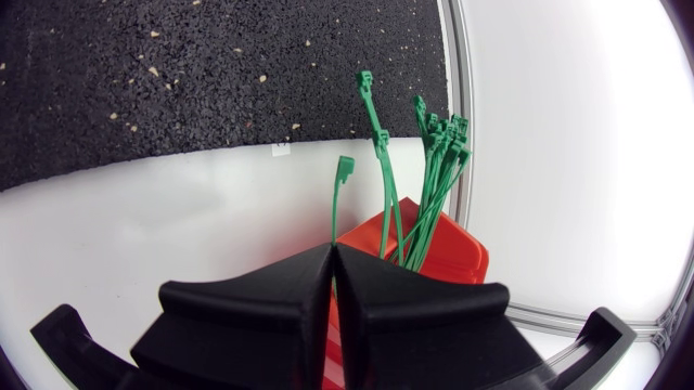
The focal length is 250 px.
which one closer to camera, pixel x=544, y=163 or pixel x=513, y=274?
pixel x=544, y=163

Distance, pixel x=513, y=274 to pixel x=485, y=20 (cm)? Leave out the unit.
56.2

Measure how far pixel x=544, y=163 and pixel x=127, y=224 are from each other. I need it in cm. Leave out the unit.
58.3

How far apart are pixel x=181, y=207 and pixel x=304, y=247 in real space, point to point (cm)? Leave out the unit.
10.0

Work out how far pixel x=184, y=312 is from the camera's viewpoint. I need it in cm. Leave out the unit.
3.5

